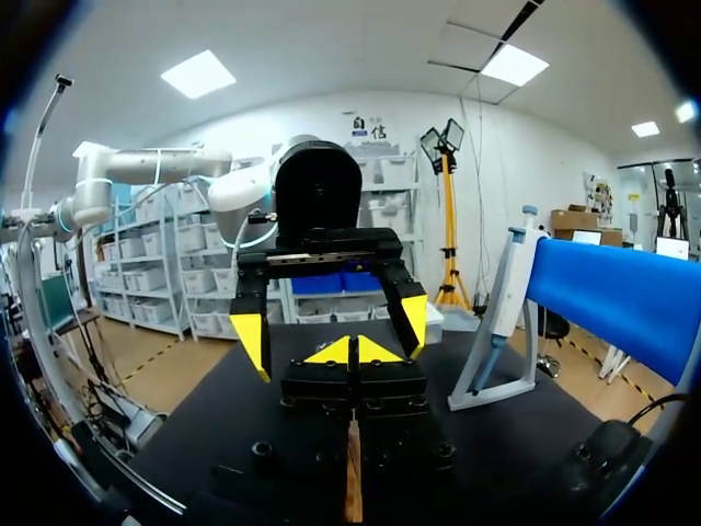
The spot at pixel <406, 232> has a depth from the camera of 219.9 cm.
The spot at pixel <399, 106> is at a depth of 217.7 cm.
In the real scene, the spot at pixel <406, 232> and the spot at pixel <503, 403> are separated by 201.2 cm, point to point.
From where the picture was taken, the spot at pixel <449, 328> is about 50.5 cm away.
